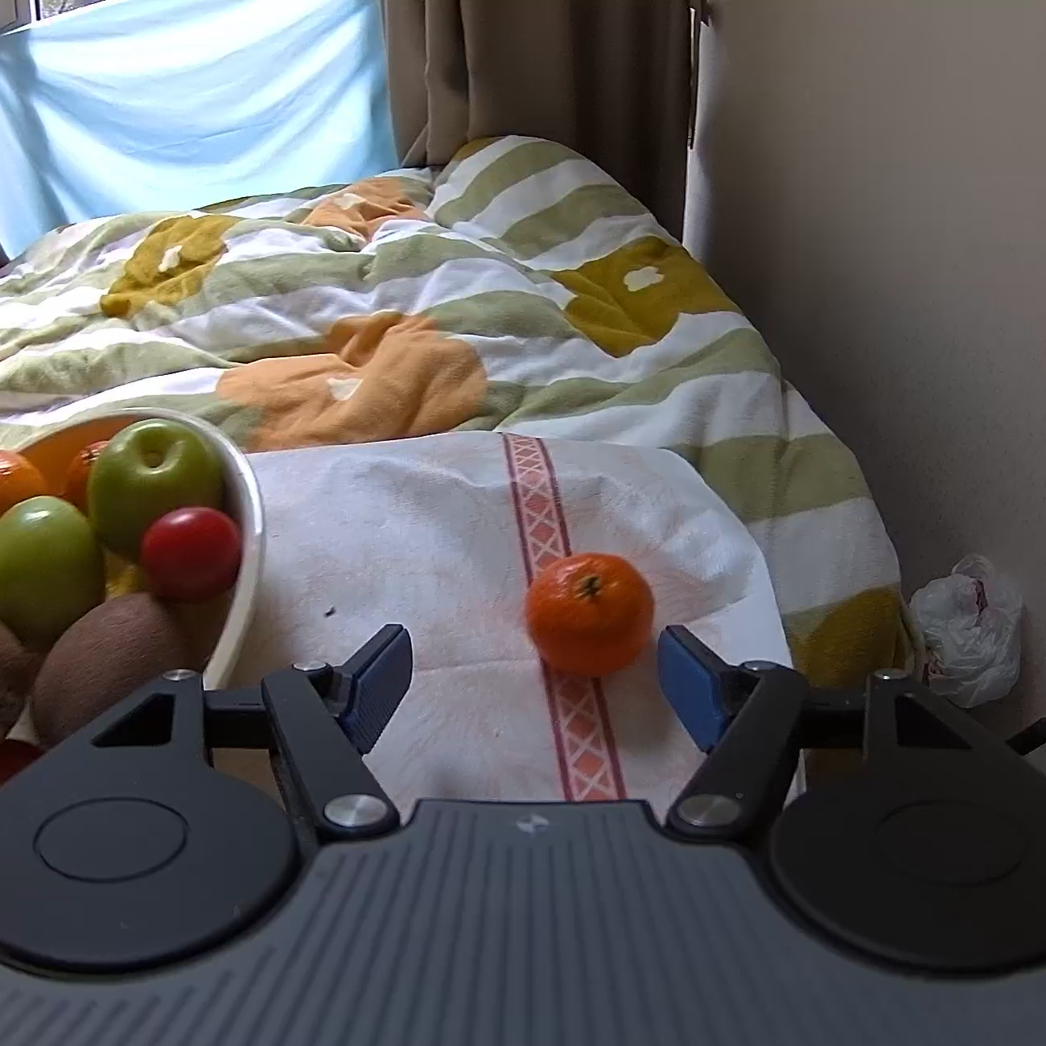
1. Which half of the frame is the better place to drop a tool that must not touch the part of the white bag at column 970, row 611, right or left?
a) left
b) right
a) left
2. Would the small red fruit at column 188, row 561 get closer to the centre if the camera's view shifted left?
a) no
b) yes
b) yes
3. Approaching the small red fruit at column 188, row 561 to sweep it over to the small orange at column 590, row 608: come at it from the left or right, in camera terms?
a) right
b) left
b) left
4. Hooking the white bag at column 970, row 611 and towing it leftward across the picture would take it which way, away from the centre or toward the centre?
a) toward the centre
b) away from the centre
a) toward the centre
